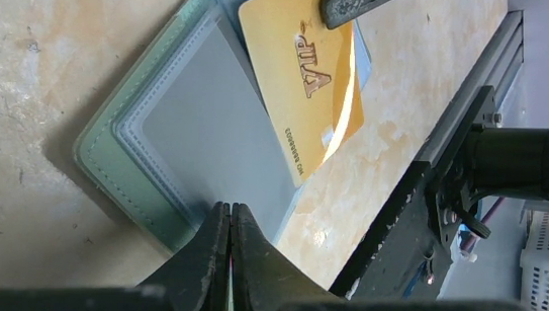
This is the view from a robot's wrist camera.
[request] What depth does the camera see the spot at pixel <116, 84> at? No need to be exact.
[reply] approx. 13 centimeters
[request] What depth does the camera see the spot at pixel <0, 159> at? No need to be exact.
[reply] approx. 10 centimeters
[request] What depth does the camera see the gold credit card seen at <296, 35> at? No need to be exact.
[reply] approx. 17 centimeters
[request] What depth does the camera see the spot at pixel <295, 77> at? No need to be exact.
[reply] approx. 18 centimeters
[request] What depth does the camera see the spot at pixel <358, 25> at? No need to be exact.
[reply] approx. 25 centimeters
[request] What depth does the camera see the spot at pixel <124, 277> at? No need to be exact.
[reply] approx. 13 centimeters
